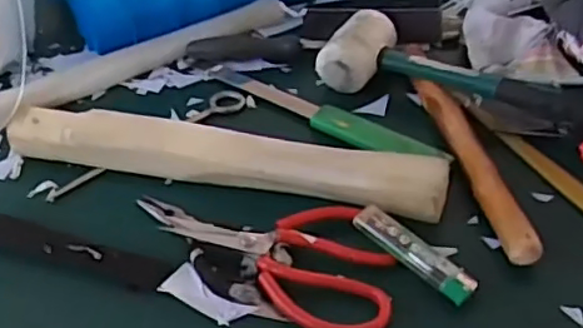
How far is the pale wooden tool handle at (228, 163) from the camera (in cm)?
52.0
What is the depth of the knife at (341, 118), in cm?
58.3
